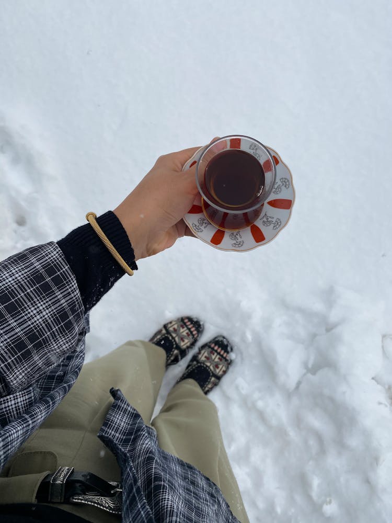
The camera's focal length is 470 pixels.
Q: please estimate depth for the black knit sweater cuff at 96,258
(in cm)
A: 42.2
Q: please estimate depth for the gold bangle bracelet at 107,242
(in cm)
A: 42.6
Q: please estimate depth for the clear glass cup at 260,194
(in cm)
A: 46.0
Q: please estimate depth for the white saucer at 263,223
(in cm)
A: 48.1
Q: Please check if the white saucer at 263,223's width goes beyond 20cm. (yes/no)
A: No
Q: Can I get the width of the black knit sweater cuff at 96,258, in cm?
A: 9.2
